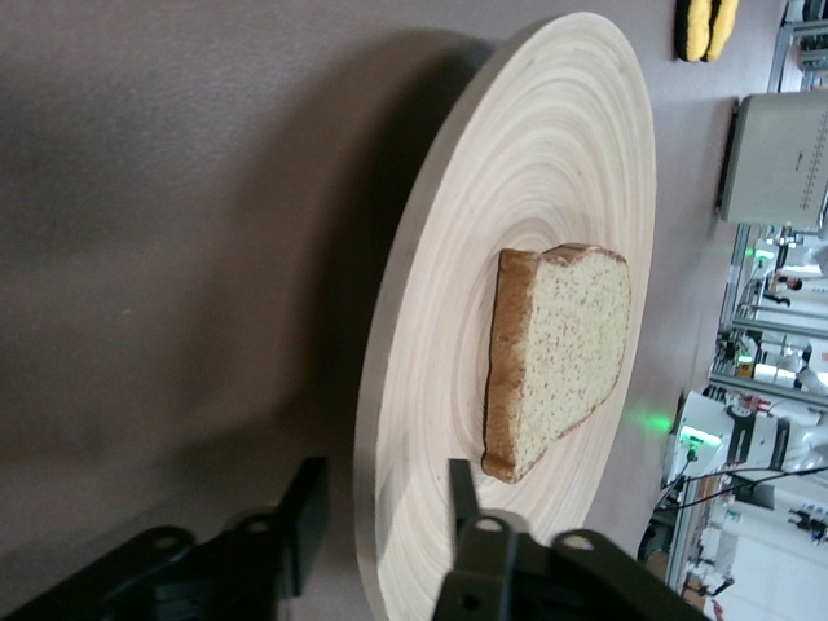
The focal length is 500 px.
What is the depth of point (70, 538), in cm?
11.8
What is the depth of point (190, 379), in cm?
13.6
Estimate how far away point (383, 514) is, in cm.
14.7
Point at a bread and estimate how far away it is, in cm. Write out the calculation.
Location: (562, 300)
Opposite edges: (546, 448), (569, 245)
Size in pixels = √((569 - 546)² + (448 - 245)²) = 204 px
True size ≈ 11.4 cm
Depth = focal length × true size / size in pixels = 500 × 11.4 / 204 = 27.9 cm
